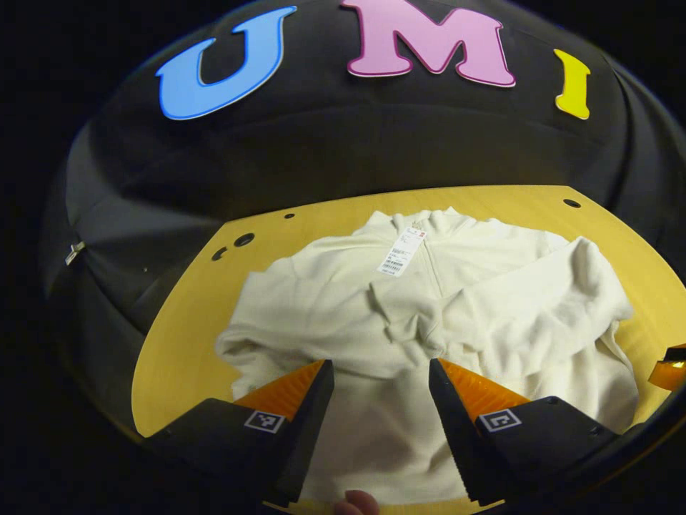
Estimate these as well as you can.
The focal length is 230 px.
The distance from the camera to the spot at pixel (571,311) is 16.5 cm.
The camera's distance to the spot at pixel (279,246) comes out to 44.4 cm.
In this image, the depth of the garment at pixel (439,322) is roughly 18.0 cm.
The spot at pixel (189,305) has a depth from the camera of 35.7 cm.
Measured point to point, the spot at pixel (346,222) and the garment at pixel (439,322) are 32.7 cm apart.
